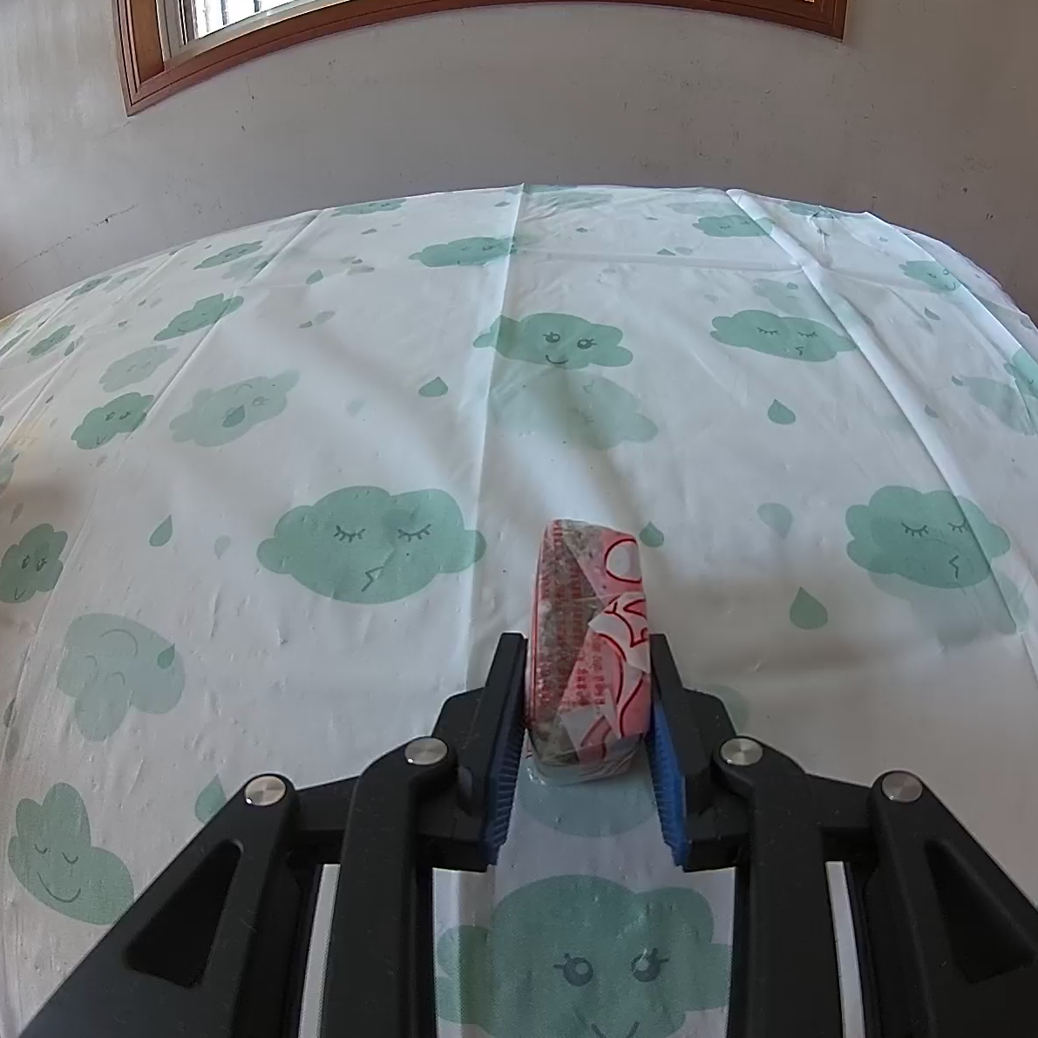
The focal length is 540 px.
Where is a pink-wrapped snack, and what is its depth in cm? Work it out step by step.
Position in the image: (589, 642)
Edge pixels: (529, 650), (647, 650)
Span in the image = 647 - 529 = 118 px
Real span: about 2.3 cm
Distance = focal length * real span / span in the image = 540 * 2.3 / 118 = 10.5 cm
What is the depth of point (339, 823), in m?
0.064
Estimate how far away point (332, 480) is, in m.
0.169
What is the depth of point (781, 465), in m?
0.175
